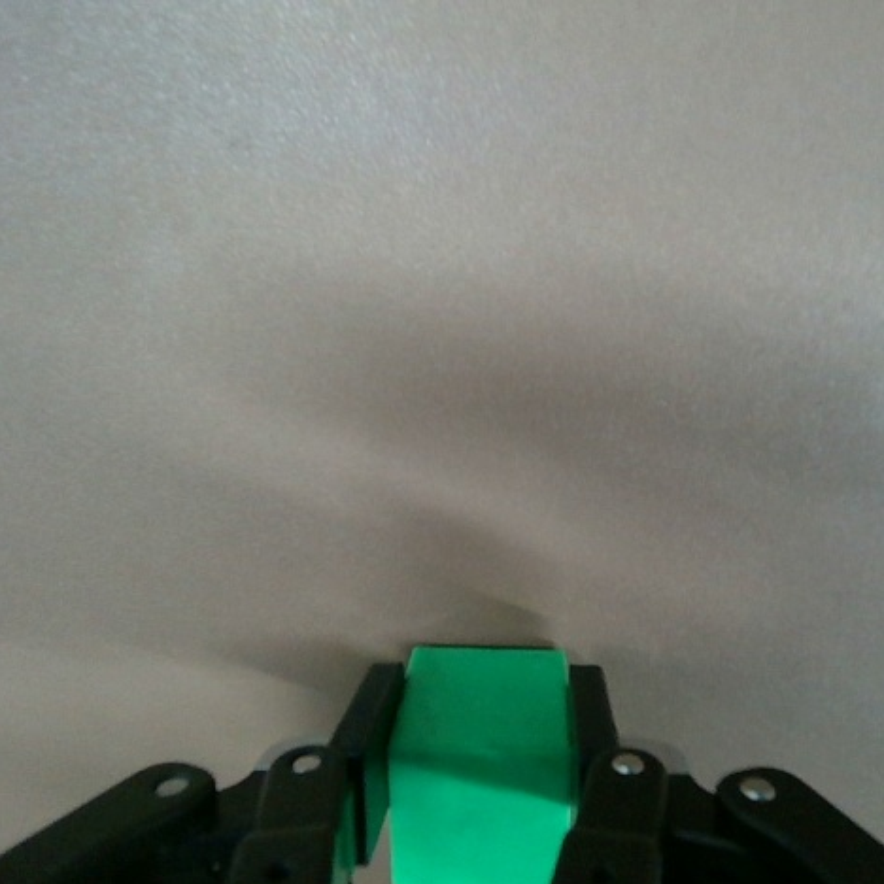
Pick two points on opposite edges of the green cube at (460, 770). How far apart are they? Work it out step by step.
Real span ≈ 3.2 cm
Opposite edges: (390, 770), (575, 770)
Apparent span = 575 − 390 = 185 px
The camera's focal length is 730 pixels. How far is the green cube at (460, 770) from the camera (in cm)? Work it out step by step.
Distance from the camera = focal length × real span / apparent span = 730 × 3.2 / 185 = 12.6 cm
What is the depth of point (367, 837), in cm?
12.8
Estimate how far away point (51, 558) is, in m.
0.152
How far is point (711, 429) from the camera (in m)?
0.146
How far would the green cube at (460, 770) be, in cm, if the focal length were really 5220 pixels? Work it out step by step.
Distance from the camera = focal length × real span / apparent span = 5220 × 3.2 / 185 = 90.3 cm
